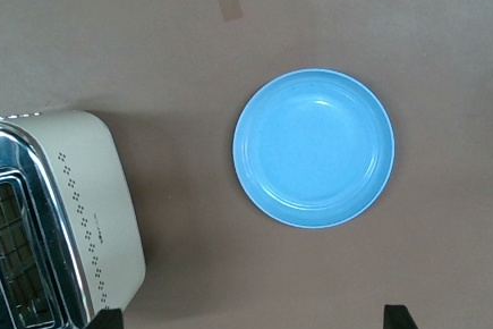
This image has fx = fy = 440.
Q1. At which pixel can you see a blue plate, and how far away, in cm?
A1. (313,150), 55.7 centimeters

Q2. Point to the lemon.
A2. The camera can't see the lemon from here.

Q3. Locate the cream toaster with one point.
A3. (88,214)

